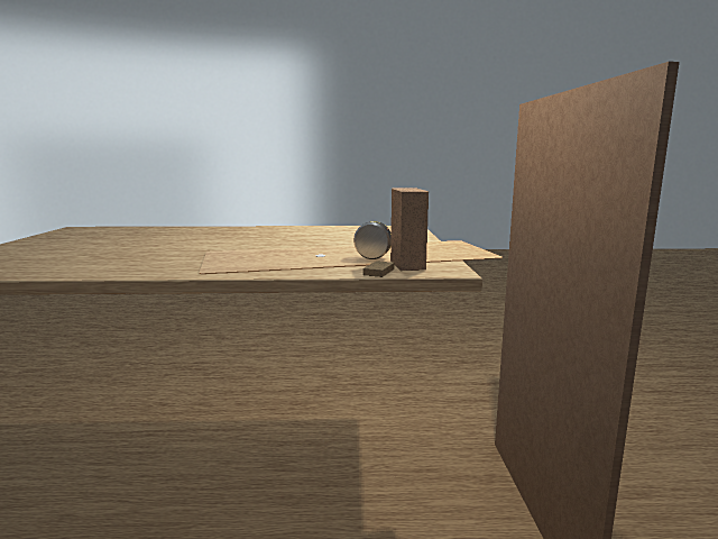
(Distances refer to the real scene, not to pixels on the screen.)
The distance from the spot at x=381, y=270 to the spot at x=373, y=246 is 15 cm.
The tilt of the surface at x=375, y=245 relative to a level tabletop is 90 degrees.
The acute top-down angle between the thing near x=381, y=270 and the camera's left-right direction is 67 degrees.
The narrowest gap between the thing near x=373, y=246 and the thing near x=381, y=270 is 6 cm.
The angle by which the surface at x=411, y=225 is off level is 90 degrees.
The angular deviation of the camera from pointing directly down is 77 degrees.
